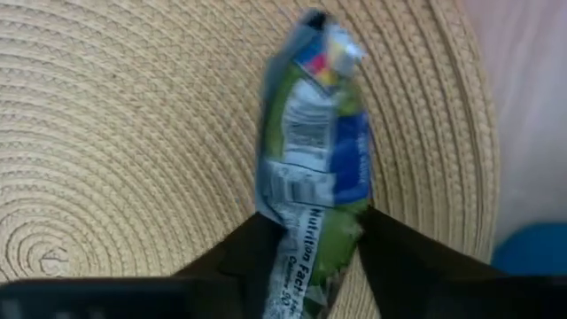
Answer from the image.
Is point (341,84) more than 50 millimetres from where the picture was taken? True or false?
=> True.
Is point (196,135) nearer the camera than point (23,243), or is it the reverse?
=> Point (196,135).
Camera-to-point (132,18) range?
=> 99 millimetres.
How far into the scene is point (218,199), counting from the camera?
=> 119 millimetres.
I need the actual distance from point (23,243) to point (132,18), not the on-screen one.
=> 119 millimetres.
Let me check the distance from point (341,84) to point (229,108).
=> 45 millimetres.
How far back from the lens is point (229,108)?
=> 106 millimetres.
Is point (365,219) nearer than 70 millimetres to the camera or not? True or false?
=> False.
